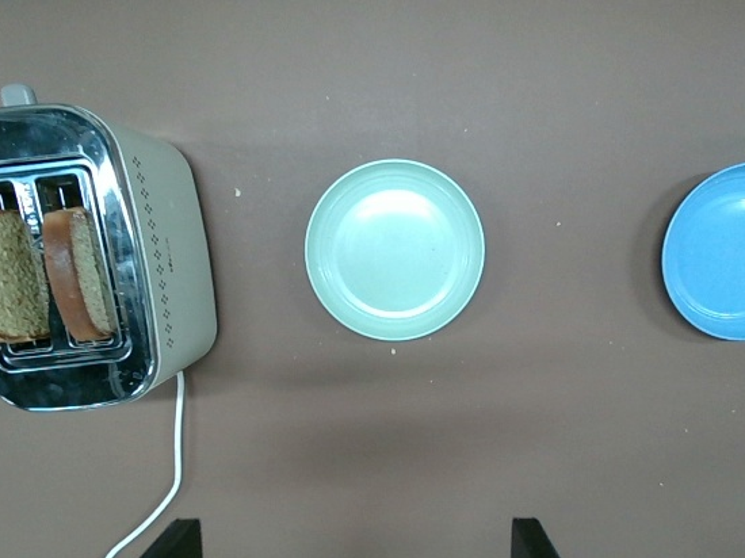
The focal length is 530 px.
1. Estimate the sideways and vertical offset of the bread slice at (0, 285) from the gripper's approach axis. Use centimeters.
left by 30.1 centimeters / up by 7.6 centimeters
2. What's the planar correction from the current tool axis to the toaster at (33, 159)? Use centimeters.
left by 27.2 centimeters / up by 17.5 centimeters
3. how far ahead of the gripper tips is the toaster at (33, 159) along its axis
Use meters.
0.260 meters
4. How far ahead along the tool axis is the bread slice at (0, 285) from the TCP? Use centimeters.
25.6 centimeters
